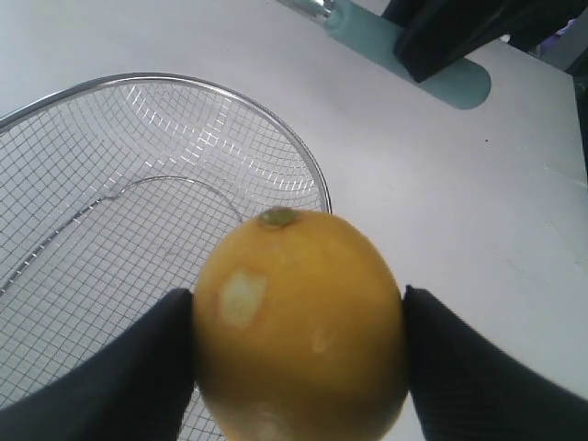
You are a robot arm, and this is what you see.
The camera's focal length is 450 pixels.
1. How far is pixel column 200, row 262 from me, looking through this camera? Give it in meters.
Somewhere near 0.313 m.
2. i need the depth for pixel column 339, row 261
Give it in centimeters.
Somewhere near 10.2 cm.
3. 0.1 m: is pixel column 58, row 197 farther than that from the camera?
yes
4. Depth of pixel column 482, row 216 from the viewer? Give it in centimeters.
It's roughly 43.2 cm from the lens.
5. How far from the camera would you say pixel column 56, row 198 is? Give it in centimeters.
Depth: 29.8 cm.
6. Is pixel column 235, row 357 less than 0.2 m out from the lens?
yes
